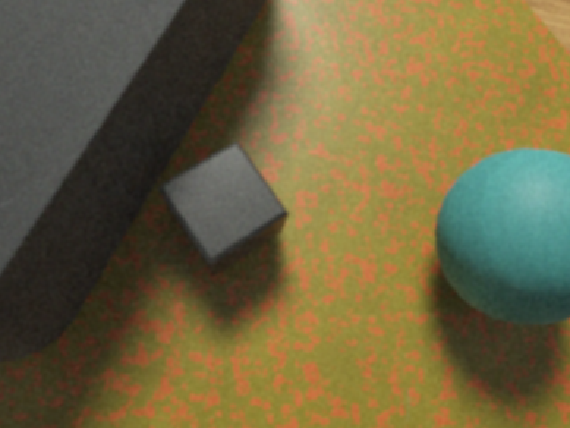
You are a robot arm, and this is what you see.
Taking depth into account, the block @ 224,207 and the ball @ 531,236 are 0.07 meters apart.
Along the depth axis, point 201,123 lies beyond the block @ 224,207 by 0.03 meters.
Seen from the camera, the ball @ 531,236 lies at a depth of 0.09 meters.
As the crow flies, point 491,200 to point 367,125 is 0.05 meters.
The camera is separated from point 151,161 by 0.12 meters.
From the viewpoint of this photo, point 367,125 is 0.14 meters away.
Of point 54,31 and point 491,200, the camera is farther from point 54,31.
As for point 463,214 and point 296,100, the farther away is point 296,100.
